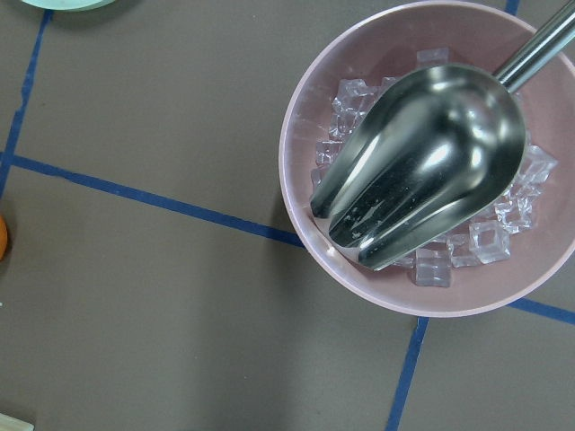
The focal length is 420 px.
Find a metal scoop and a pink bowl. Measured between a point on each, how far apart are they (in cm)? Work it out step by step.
Metal scoop: at (434, 153), depth ≈ 26.7 cm
Pink bowl: at (378, 48), depth ≈ 30.3 cm
Offset in the image plane ≈ 8.6 cm
Depth offset = 30.3 - 26.7 = 3.6 cm
Total distance = √(offset in the image plane² + depth offset²) = √(8.6² + 3.6²) = 9.3 cm
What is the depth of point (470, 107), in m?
0.256
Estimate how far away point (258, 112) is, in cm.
36.8
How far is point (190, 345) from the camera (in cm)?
36.9
